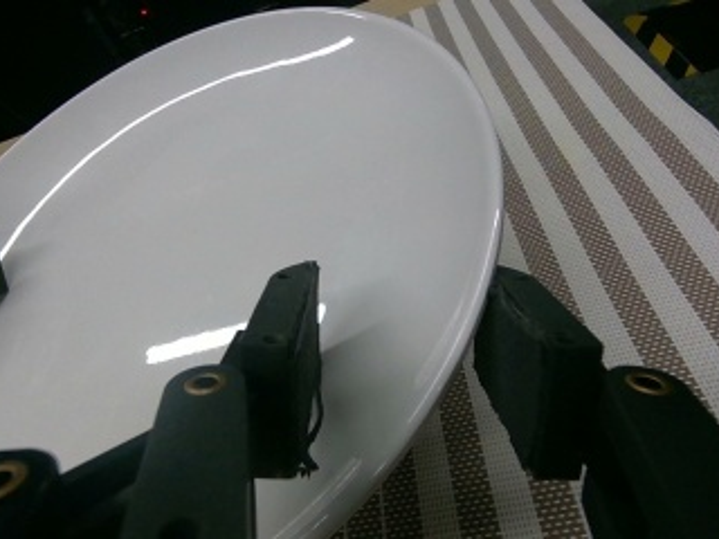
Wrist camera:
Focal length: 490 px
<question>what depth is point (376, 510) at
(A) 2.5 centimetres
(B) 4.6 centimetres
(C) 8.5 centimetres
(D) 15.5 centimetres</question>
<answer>(D) 15.5 centimetres</answer>
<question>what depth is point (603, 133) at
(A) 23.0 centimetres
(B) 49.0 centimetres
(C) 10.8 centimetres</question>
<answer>(A) 23.0 centimetres</answer>
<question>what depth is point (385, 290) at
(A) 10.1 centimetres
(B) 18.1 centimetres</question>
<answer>(A) 10.1 centimetres</answer>
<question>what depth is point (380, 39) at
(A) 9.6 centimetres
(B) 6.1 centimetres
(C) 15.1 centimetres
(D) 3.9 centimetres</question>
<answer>(C) 15.1 centimetres</answer>
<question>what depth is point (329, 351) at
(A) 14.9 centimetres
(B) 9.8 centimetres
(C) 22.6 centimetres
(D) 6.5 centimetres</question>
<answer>(B) 9.8 centimetres</answer>
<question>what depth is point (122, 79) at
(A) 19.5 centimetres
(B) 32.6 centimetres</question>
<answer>(A) 19.5 centimetres</answer>
